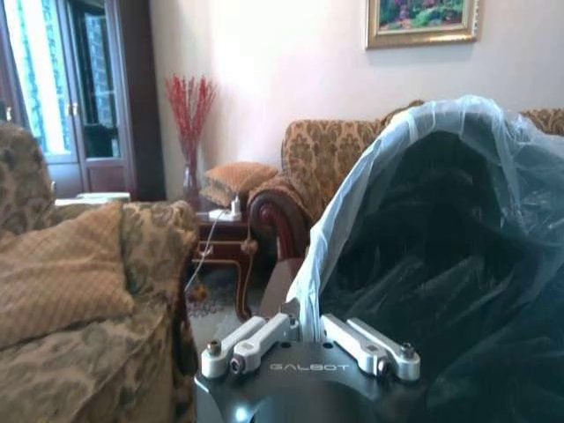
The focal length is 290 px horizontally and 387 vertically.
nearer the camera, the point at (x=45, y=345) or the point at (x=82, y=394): the point at (x=82, y=394)
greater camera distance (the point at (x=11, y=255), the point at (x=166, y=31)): the point at (x=166, y=31)
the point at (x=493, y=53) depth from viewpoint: 2118mm
